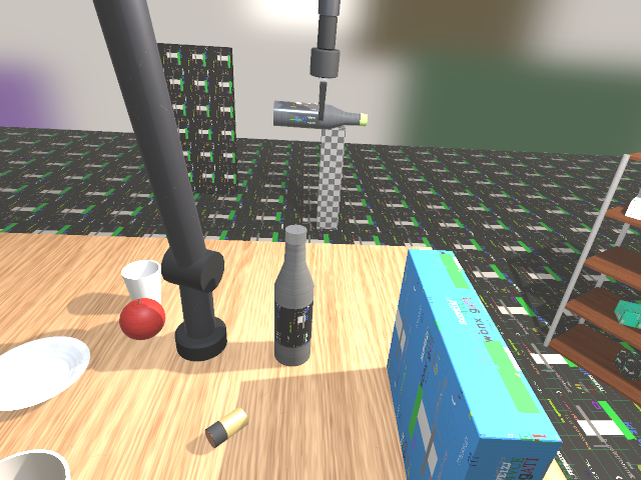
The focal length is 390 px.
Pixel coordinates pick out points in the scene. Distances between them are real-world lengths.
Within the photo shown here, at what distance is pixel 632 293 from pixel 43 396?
8.821 feet

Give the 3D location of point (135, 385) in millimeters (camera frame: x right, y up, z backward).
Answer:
(-273, -215, -577)

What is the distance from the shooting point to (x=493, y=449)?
29.0 cm

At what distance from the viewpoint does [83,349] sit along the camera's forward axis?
60.9 cm

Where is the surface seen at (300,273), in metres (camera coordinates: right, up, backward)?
(-0.028, -0.048, -0.560)

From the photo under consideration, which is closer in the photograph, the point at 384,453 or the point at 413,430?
the point at 413,430

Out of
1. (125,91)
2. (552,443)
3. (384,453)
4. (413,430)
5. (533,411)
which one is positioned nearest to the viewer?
(552,443)

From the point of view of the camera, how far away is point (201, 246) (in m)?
0.552

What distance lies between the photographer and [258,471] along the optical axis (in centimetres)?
47.4

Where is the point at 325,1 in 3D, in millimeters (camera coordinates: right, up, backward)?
(10, 507, -830)

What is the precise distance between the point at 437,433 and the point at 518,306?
187.9cm

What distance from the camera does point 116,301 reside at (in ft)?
2.451

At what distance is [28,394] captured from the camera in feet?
1.798

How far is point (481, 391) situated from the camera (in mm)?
321

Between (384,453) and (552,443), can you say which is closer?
(552,443)

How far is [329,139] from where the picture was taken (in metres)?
2.395

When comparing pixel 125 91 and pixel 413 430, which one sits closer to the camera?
pixel 125 91

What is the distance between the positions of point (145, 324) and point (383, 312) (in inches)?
16.74

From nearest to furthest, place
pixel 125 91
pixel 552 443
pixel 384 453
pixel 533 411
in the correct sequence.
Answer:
pixel 552 443 < pixel 533 411 < pixel 125 91 < pixel 384 453

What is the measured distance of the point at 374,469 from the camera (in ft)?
1.590

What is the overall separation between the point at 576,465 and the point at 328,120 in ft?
4.384

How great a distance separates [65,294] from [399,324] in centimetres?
63.8

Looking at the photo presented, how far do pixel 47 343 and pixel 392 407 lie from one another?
54.4 centimetres
